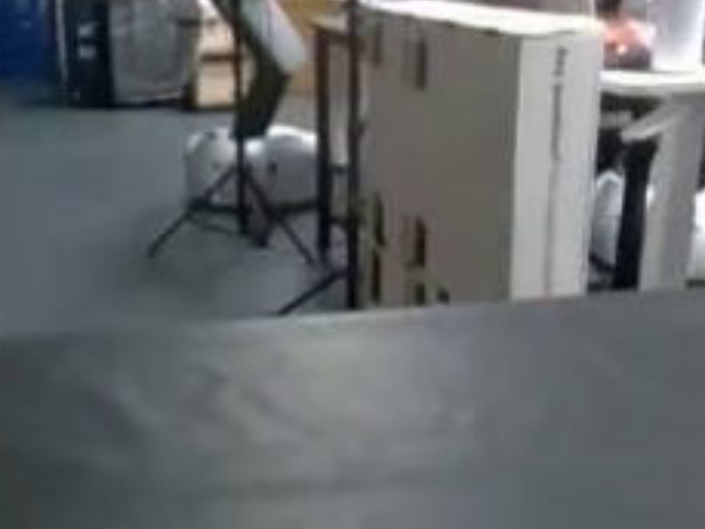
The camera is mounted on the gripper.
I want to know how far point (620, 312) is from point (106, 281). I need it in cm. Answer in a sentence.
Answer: The real-world distance between point (620, 312) and point (106, 281) is approximately 269 cm.
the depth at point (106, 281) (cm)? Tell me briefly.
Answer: Point (106, 281) is at a depth of 316 cm.
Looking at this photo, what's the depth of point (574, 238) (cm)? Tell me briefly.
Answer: Point (574, 238) lies at roughly 145 cm from the camera.
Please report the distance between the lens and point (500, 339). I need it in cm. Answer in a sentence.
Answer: Seen from the camera, point (500, 339) lies at a depth of 60 cm.
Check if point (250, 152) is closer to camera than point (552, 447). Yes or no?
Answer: no
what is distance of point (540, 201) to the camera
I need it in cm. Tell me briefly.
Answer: The picture puts point (540, 201) at a depth of 141 cm.
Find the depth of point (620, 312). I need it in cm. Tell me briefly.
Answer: The z-distance from the camera to point (620, 312) is 65 cm.
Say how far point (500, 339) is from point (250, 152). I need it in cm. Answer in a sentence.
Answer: Measured point to point, point (500, 339) and point (250, 152) are 330 cm apart.
